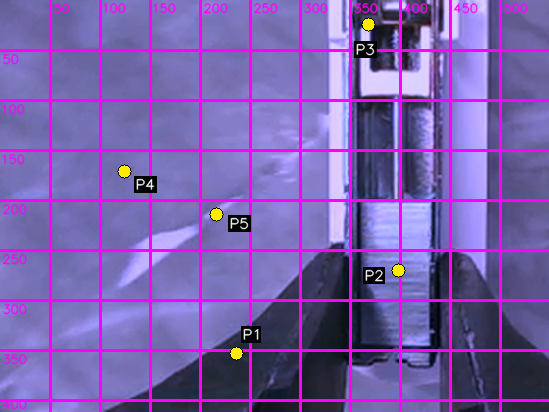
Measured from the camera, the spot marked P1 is 10.0 centimeters away.
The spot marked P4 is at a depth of 21.8 centimeters.
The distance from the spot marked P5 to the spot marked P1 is 11.4 centimeters.
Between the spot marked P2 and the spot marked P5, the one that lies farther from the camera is the spot marked P5.
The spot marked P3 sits 13.8 centimeters from the camera.
